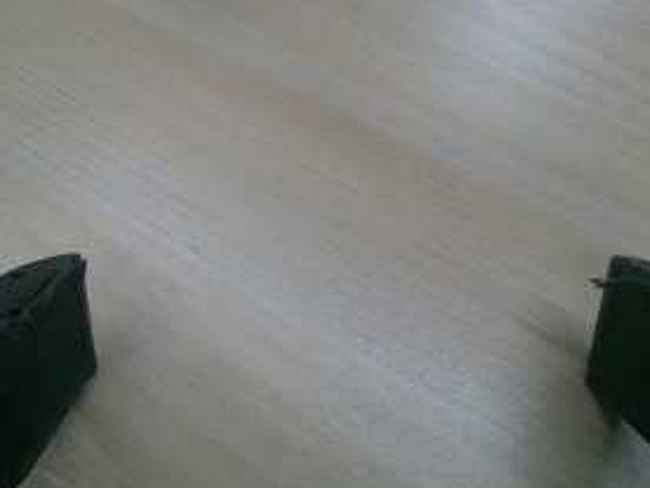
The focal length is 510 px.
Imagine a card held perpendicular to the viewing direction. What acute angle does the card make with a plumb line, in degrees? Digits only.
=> 64
